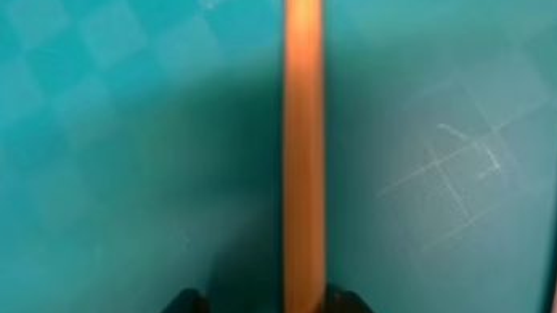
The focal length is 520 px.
**Question:** How far back from the lens is point [386, 276]?
1. 104 millimetres
2. 67 millimetres
3. 28 millimetres
4. 43 millimetres
**Answer:** 1.

**Question:** What's the z-distance of point [73, 219] from the camera?
1. 18 millimetres
2. 110 millimetres
3. 60 millimetres
4. 32 millimetres
**Answer:** 2.

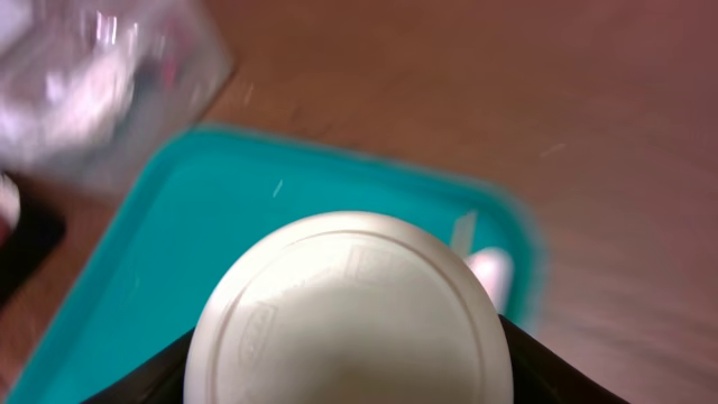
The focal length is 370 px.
**Question:** How far back from the lens is point [36, 239]?
1. 505 millimetres
2. 167 millimetres
3. 880 millimetres
4. 291 millimetres
**Answer:** 4.

**Question:** What's the z-distance of point [30, 61] from the camera?
1. 178 millimetres
2. 809 millimetres
3. 1724 millimetres
4. 380 millimetres
**Answer:** 4.

